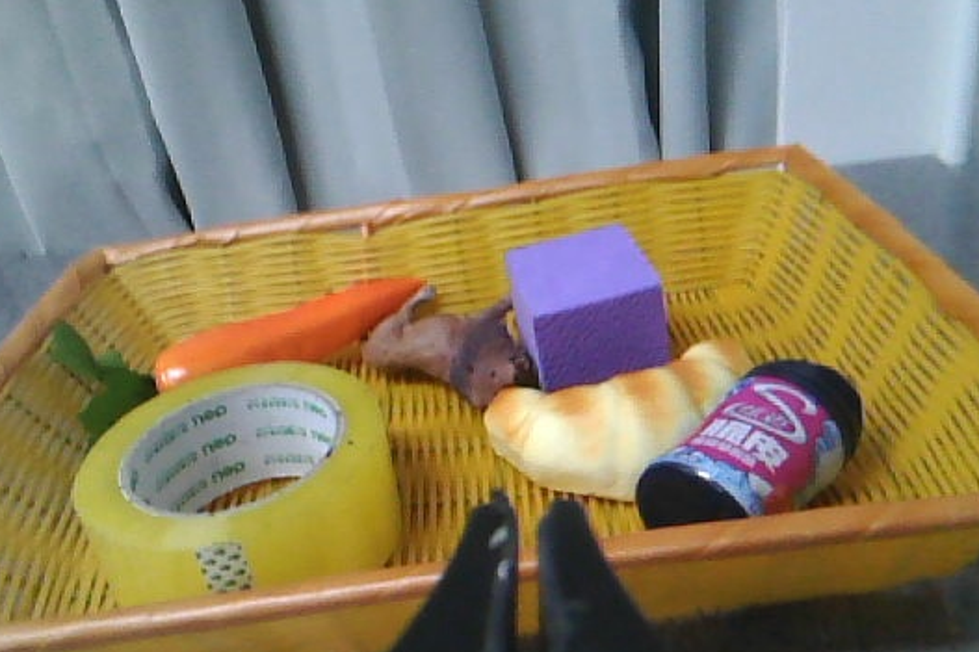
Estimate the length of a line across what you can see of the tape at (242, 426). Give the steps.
Physical span ≈ 10.6 cm
Edge pixels: (76, 508), (388, 452)
Span in pixels = √((388 − 76)² + (508 − 452)²) = 317 px
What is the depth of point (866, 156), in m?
0.66
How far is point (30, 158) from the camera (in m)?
0.62
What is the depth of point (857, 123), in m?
0.64
